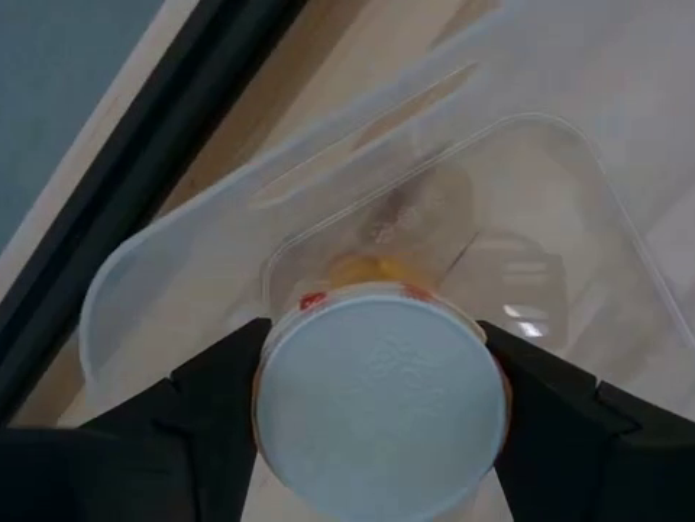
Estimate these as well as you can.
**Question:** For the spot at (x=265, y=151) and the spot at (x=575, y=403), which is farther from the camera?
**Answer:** The spot at (x=265, y=151)

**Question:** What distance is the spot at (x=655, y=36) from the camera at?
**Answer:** About 14.1 cm

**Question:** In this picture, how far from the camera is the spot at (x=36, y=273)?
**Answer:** About 16.0 cm

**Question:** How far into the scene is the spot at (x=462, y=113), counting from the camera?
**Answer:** About 15.0 cm

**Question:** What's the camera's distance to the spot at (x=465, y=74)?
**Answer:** About 14.8 cm

